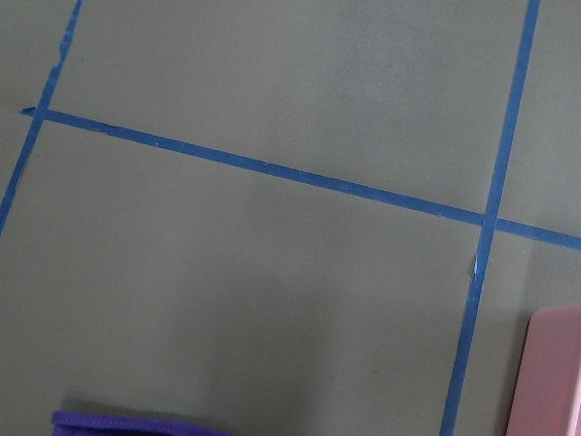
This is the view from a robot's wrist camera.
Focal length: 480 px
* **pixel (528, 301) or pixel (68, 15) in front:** Pixel (528, 301)
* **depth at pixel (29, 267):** 40.4 cm
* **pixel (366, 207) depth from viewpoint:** 39.4 cm
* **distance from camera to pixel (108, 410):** 38.5 cm
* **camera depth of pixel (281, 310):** 38.6 cm
